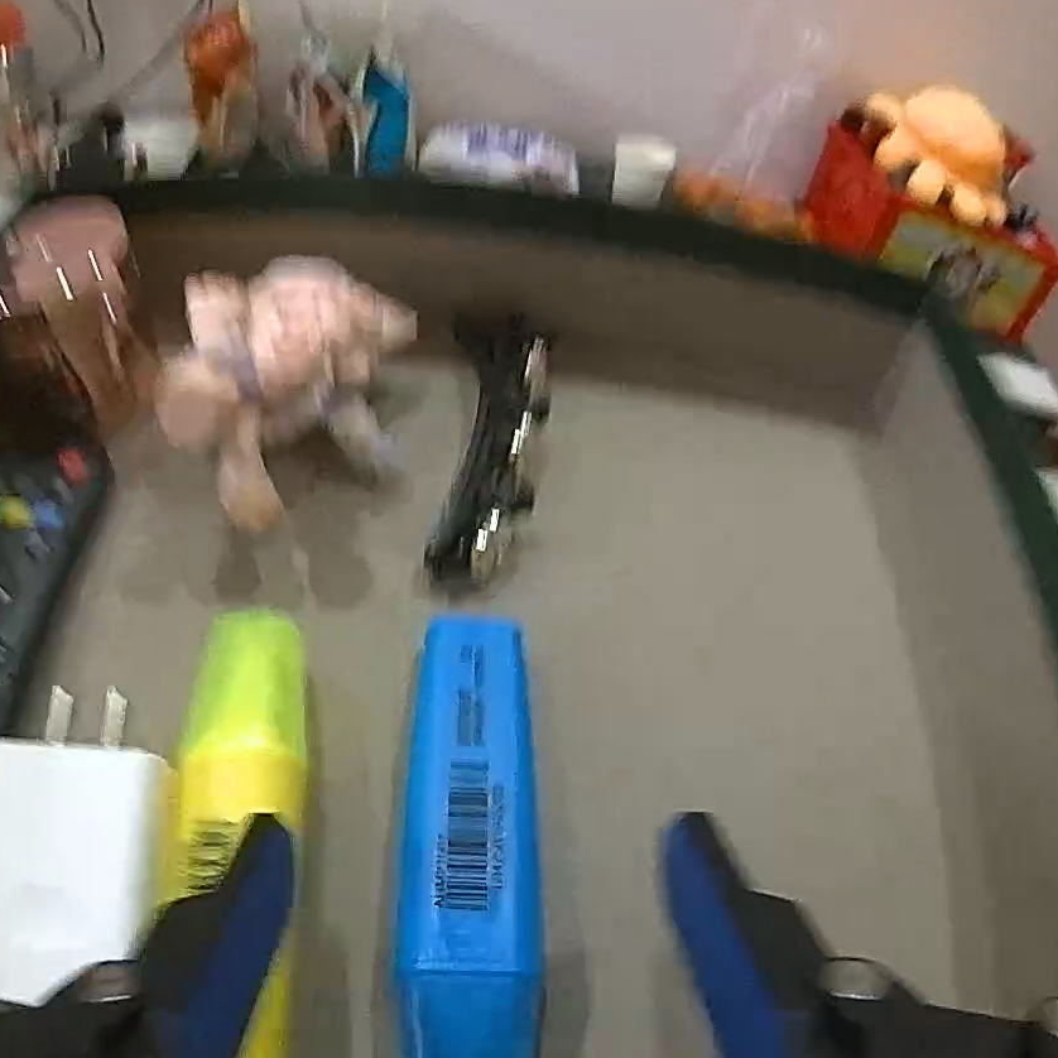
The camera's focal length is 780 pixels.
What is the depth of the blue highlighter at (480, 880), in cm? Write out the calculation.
True size ≈ 2.5 cm
Edge pixels: (395, 880), (539, 880)
Size in the image = 539 − 395 = 144 px
Depth = focal length × true size / size in the image = 780 × 2.5 / 144 = 13.5 cm
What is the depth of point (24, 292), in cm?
15.0
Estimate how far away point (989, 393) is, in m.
0.17
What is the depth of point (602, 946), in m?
0.14
